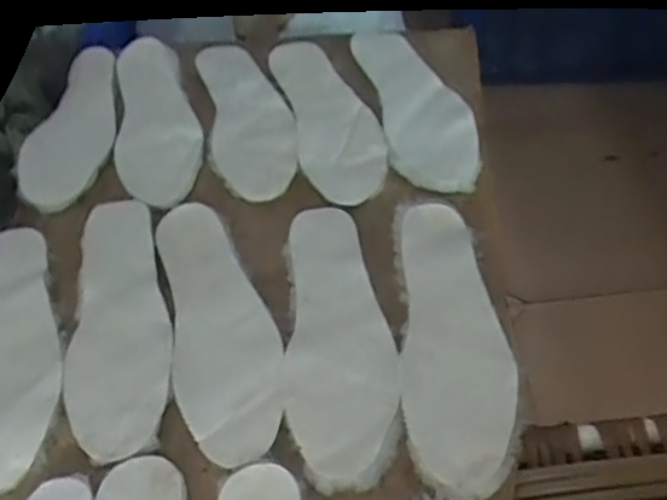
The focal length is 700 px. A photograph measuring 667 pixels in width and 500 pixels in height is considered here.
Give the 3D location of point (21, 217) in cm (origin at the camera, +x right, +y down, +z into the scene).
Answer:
(-30.7, -3.1, 68.8)

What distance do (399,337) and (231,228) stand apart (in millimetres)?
195

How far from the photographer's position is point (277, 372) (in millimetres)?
557

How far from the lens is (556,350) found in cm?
132.0

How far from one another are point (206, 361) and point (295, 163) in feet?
0.73

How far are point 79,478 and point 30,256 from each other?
8.82 inches

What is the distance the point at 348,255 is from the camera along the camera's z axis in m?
0.61

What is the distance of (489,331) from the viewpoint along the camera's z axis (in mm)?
565

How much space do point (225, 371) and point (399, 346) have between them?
0.465ft

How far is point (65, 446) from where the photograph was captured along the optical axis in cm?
54.8

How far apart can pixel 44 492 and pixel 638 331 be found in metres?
1.07

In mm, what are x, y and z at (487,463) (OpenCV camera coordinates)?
(112, 155, 510)

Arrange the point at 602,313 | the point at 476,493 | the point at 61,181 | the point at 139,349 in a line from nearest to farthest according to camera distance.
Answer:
the point at 476,493 < the point at 139,349 < the point at 61,181 < the point at 602,313

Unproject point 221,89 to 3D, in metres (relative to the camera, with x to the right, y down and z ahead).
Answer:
(-0.120, -0.172, 0.753)

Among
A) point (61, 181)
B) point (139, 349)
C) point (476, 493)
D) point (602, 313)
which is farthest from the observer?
point (602, 313)

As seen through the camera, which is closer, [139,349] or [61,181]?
[139,349]

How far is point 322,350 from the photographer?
0.56 m

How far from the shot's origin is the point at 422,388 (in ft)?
1.77

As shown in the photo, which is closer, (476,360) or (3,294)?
(476,360)

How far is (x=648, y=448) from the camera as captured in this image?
1.810 feet

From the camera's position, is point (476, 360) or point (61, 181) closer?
point (476, 360)

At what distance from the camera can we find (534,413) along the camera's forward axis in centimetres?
138.3

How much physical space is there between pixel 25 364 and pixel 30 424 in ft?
0.19
